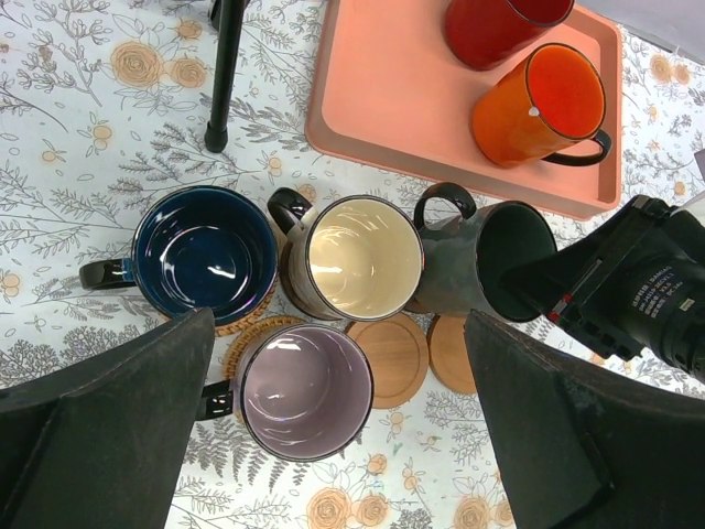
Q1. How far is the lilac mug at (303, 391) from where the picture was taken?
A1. about 35.7 centimeters

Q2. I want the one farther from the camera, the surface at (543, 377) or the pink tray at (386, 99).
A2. the pink tray at (386, 99)

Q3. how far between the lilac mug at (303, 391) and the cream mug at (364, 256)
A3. about 12.6 centimeters

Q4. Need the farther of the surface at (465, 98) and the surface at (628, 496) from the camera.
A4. the surface at (465, 98)

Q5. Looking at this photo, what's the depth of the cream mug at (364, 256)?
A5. about 38.3 centimeters

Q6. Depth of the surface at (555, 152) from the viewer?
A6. about 40.1 centimeters

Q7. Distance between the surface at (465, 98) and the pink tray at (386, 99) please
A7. about 9.0 centimeters

